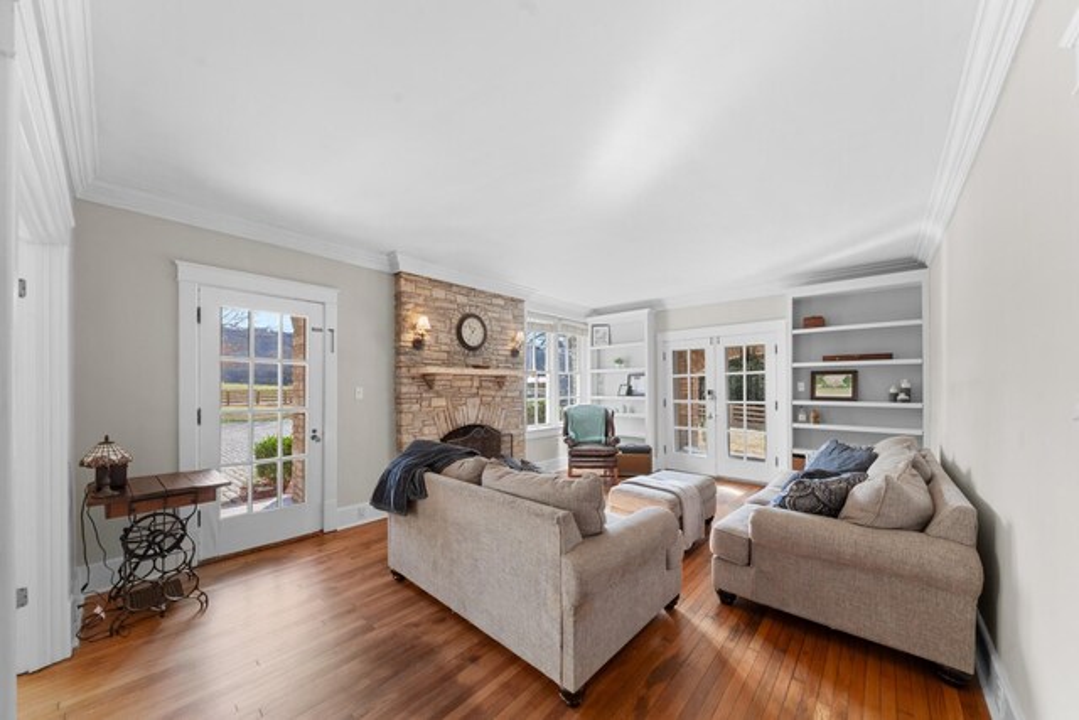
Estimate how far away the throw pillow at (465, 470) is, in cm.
248.0
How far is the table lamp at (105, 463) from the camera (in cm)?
236.1
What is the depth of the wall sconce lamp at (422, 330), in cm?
421.9
